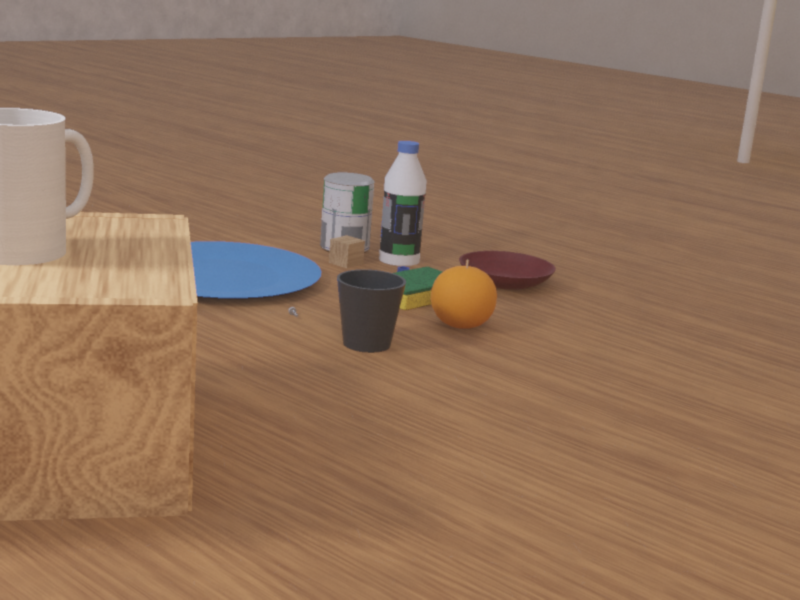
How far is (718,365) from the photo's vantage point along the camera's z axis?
136.3cm

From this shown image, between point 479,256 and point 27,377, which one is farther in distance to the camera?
point 479,256

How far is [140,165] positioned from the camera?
7.175ft

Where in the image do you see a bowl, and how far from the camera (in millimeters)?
(510,268), 1664 millimeters

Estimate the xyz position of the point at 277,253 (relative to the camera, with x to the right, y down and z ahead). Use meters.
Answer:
(-0.173, -0.066, 1.631)

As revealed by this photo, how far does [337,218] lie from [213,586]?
2.990 feet

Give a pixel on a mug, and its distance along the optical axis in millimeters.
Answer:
(37, 185), 921 millimeters

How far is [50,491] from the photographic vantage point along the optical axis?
0.892 meters

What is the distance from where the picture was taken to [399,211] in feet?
5.390

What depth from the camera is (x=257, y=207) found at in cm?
193.8

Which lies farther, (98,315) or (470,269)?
(470,269)

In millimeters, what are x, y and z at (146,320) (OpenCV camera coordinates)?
(-190, 15, 864)

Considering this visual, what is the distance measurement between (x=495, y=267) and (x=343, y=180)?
0.832 feet

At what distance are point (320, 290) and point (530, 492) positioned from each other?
1.927 feet

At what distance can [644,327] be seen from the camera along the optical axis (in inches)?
58.26

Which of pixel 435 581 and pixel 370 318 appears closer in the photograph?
pixel 435 581

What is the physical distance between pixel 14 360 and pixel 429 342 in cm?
59.9

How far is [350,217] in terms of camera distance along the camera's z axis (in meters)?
1.675

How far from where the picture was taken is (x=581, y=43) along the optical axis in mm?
4822
